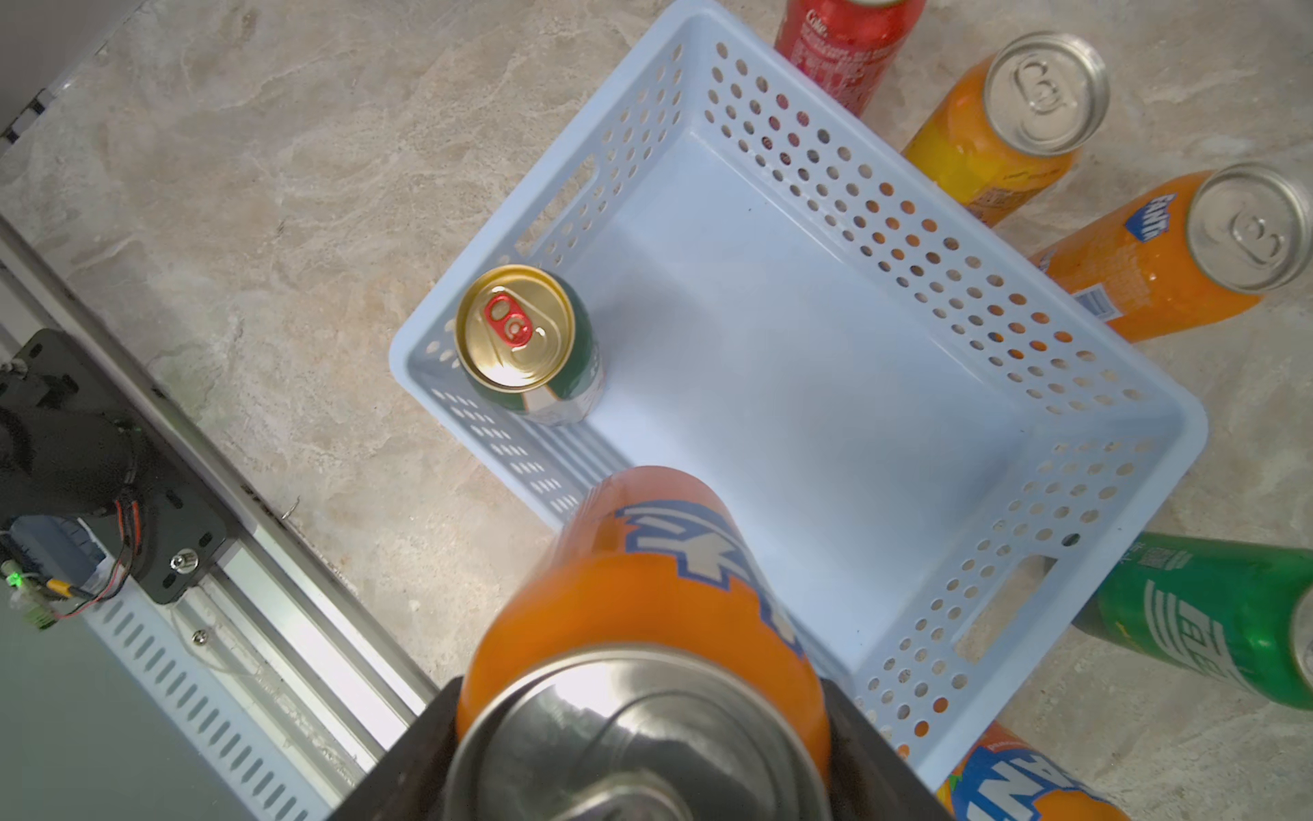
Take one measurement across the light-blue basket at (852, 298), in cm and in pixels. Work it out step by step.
Real size ≈ 34.6 cm
Opposite edges: (526, 175), (1070, 625)
Apparent size = √((1070 - 526)² + (625 - 175)²) = 706 px
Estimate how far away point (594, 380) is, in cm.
25.9
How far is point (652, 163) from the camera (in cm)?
32.3
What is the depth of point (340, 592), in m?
0.328
